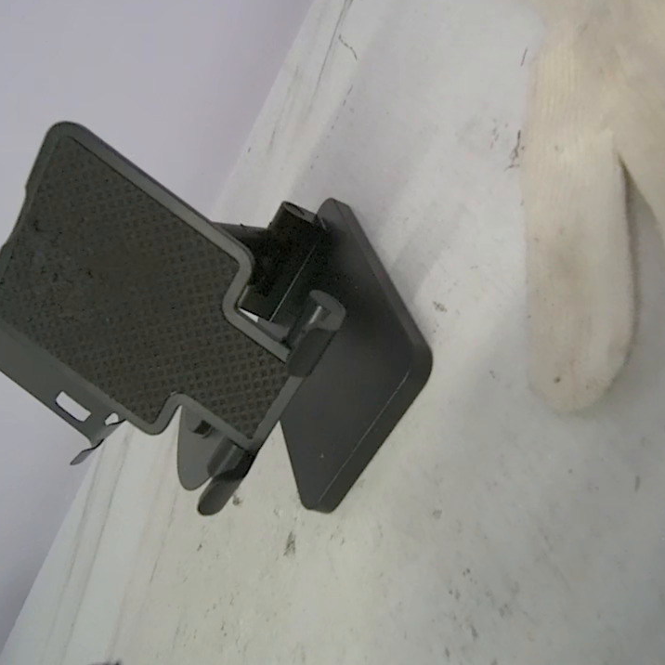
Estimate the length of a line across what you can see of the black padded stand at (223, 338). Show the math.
True span: about 13.0 cm
Opposite edges: (2, 247), (403, 412)
Apparent span = sqrt((403 - 2)^2 + (412 - 247)^2) = 434 px
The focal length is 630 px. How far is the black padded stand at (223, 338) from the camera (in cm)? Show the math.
Depth = focal length * true span / apparent span = 630 * 13.0 / 434 = 18.9 cm
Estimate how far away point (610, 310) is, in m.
0.145
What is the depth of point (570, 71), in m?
0.177
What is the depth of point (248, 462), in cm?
19.5
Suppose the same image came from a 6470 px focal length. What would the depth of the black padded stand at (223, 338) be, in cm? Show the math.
Depth = focal length * true span / apparent span = 6470 * 13.0 / 434 = 193.8 cm
